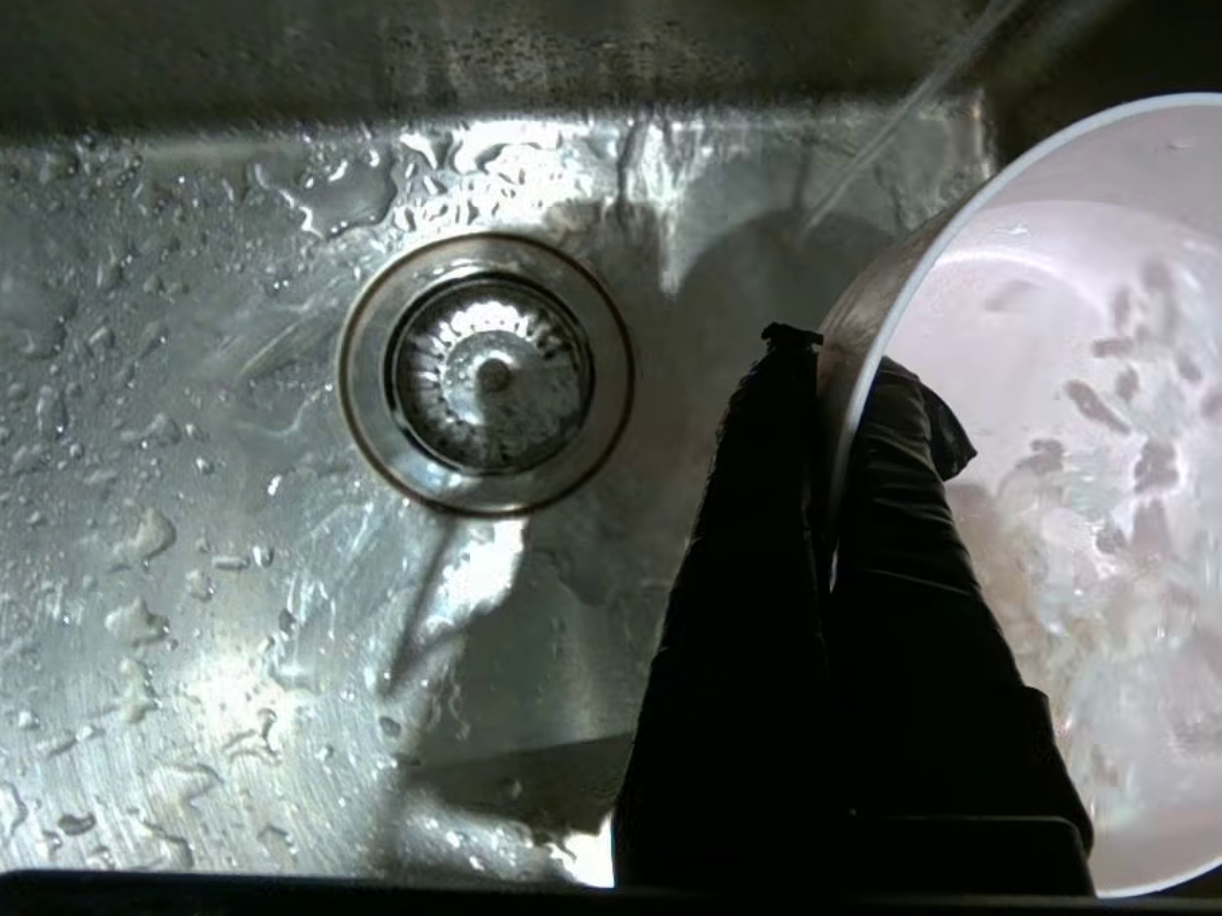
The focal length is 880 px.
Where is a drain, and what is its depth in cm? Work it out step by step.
Pixel: (486, 356)
Edges: (341, 374), (629, 374)
Size in the image = 629 - 341 = 288 px
Physical size ≈ 11.9 cm
Distance = focal length * physical size / size in the image = 880 * 11.9 / 288 = 36.4 cm
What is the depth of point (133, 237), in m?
0.34
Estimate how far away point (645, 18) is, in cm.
30.9
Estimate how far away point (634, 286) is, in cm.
38.1
